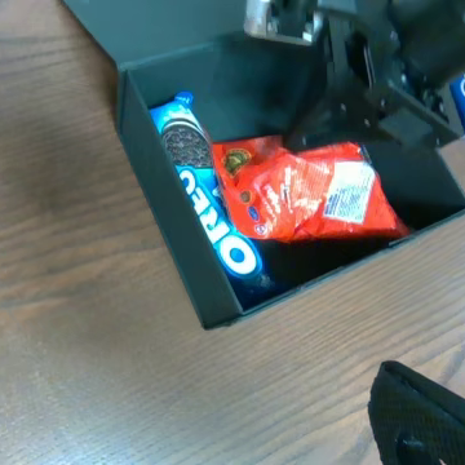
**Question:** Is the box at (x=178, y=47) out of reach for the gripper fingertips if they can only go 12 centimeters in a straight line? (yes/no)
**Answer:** Yes.

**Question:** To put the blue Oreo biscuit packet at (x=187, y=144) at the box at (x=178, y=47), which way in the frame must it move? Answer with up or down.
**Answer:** Up.

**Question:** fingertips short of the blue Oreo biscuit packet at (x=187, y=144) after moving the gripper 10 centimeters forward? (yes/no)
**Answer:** Yes.

